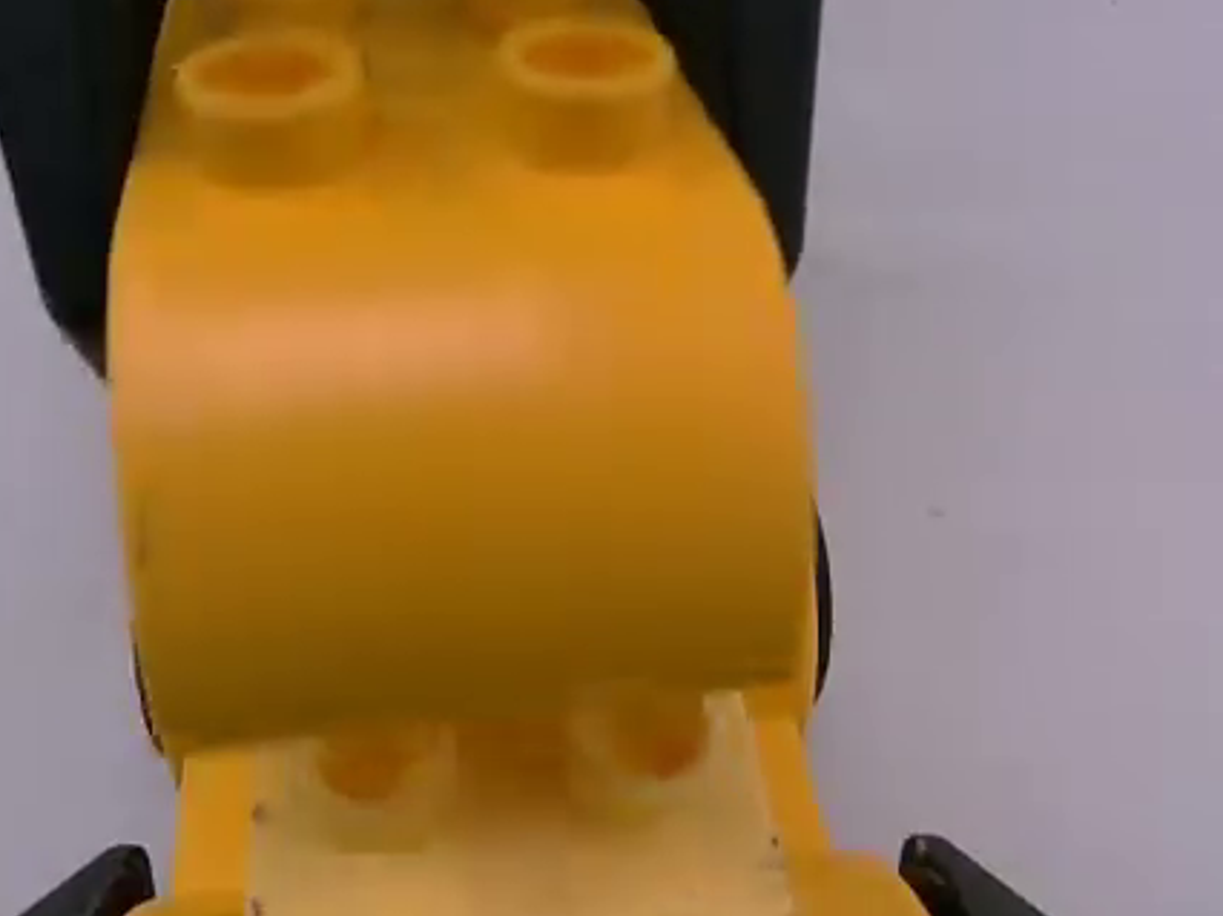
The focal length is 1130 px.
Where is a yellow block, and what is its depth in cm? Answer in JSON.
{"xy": [457, 412], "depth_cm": 5.2}
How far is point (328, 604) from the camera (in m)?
0.05
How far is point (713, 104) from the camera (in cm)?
6.4
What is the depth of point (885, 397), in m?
0.15
